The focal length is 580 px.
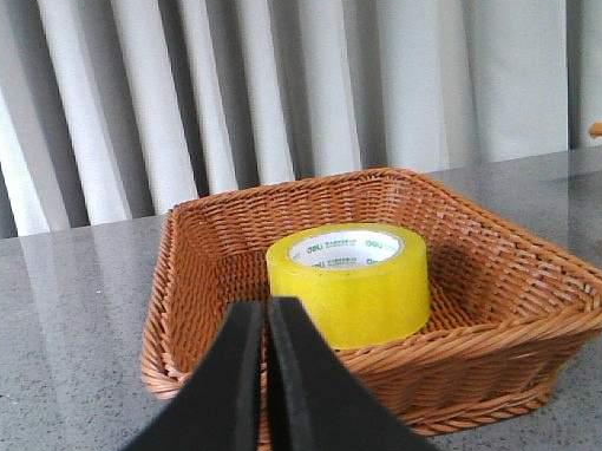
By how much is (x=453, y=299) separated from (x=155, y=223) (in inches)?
16.62

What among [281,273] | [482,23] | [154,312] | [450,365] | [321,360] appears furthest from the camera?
[482,23]

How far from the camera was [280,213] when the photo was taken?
0.56 m

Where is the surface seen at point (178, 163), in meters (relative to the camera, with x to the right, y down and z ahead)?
(-0.158, -0.080, 0.738)

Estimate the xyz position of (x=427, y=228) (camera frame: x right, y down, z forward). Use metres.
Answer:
(0.106, 0.002, 0.490)

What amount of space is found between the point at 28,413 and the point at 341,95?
0.52 meters

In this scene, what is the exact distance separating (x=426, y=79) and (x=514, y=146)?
159mm

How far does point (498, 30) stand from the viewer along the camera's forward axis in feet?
2.39

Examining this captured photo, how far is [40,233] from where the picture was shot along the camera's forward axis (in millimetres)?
738

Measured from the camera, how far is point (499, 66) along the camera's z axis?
0.75 metres

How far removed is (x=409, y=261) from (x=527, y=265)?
0.07m

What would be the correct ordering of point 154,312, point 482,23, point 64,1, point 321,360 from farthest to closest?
1. point 482,23
2. point 64,1
3. point 154,312
4. point 321,360

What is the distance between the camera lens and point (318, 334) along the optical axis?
0.318 feet

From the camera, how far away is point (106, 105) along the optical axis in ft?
2.33

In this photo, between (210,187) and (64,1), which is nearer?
(64,1)

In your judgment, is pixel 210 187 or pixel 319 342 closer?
pixel 319 342

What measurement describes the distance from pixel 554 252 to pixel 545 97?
492 millimetres

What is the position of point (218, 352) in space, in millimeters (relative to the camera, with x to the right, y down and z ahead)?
(-13, 20, 93)

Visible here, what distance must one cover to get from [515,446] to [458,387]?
0.04m

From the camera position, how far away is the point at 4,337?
46.7 centimetres

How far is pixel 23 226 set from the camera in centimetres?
73.8

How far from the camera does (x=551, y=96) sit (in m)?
0.77

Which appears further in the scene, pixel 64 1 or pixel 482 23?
pixel 482 23
